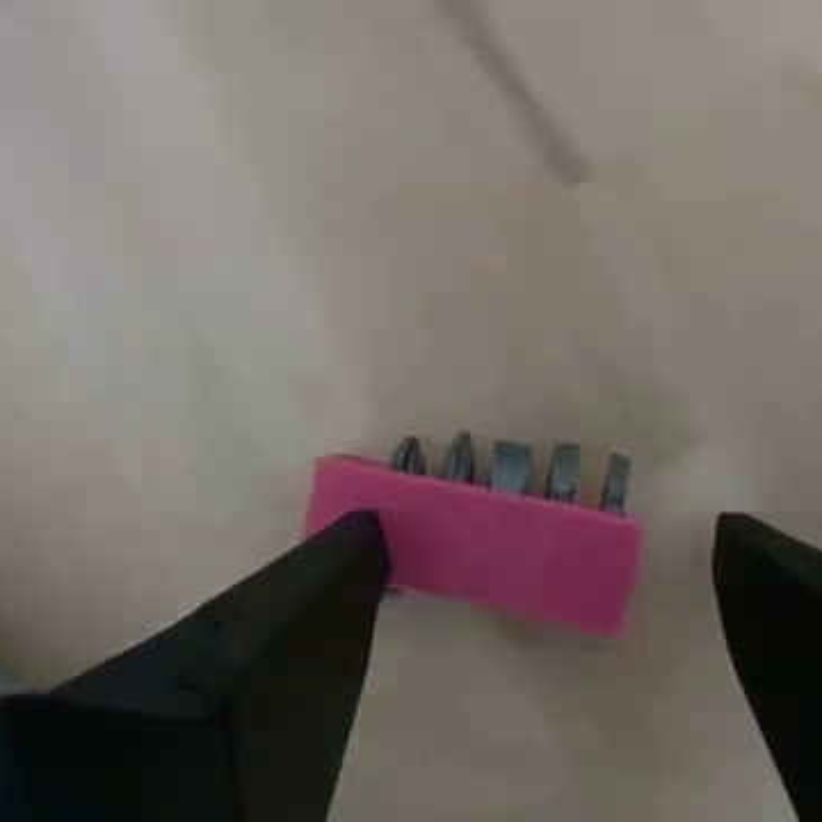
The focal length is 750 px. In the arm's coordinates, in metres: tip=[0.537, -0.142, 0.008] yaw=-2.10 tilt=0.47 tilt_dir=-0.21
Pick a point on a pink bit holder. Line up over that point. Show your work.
Pink bit holder: pixel (476, 542)
Where the gripper would land: (549, 541)
Gap right in the image ≈ -0.011 m
Gap up in the image ≈ 0.001 m
Image right, in the arm's axes = (cos(yaw), sin(yaw)) = (cos(-2.10), sin(-2.10)) = (-0.505, -0.863)
Image up, in the arm's axes = (-sin(yaw), cos(yaw)) = (0.863, -0.505)
Move = gap right * image right + gap up * image up = -0.011 * (-0.505, -0.863) + 0.001 * (0.863, -0.505) = (0.006, 0.009) m
Goal = tip + move = (0.537, -0.142) + (0.006, 0.009) = (0.543, -0.133) m
Length of the move = sqrt(0.006^2 + 0.009^2) = 0.011 m
Lined up before moving (within 0.02 m)? 0.011 < 0.02, so yes
